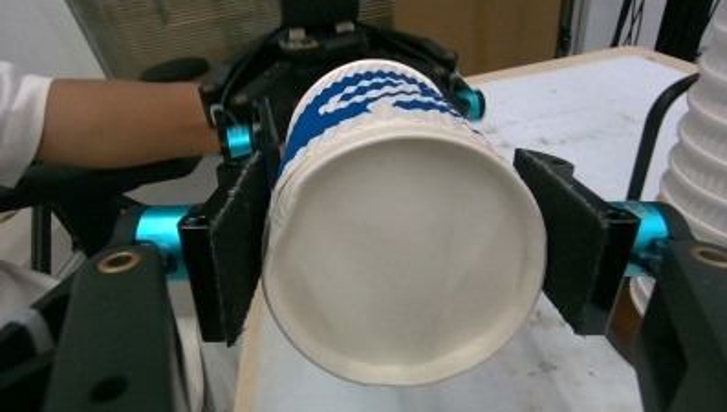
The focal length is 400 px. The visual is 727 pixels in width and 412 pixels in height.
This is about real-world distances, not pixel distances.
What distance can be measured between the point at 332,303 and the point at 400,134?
0.127 feet

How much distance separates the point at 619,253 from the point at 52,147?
45.0 centimetres

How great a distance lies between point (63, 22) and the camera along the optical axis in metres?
1.862

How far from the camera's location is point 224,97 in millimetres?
177

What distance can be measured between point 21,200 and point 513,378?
1.595 feet

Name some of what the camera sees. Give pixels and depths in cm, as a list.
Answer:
- cup (401, 229): 8.0 cm

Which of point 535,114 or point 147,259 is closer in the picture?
point 147,259

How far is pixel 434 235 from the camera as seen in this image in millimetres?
80

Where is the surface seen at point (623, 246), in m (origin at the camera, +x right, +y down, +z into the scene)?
(0.047, 0.007, 0.072)

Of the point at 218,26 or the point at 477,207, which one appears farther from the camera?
the point at 218,26

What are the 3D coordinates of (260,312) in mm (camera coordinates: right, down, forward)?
(-72, 75, 280)

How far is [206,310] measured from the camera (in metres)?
0.076

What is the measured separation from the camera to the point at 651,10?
121.3 centimetres

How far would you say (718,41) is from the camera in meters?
0.147

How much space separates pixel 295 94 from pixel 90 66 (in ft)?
7.727

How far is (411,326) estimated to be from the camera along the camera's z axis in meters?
0.088

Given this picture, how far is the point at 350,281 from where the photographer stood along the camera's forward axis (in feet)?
0.273

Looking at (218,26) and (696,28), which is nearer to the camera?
(696,28)
